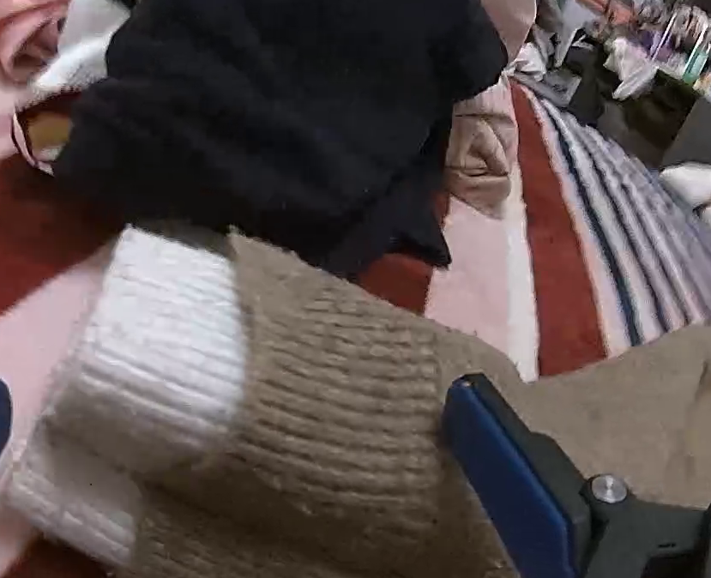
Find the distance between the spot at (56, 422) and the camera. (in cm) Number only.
9.5
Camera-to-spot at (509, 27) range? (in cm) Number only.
49.7
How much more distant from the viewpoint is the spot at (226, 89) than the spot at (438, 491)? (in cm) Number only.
7.2
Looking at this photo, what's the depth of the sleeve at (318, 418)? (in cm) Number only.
10.2
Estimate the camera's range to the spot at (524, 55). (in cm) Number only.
171.4
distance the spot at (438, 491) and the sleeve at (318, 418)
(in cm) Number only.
3.1
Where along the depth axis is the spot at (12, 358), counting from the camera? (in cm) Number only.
12.9
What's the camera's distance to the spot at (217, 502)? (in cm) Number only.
10.3
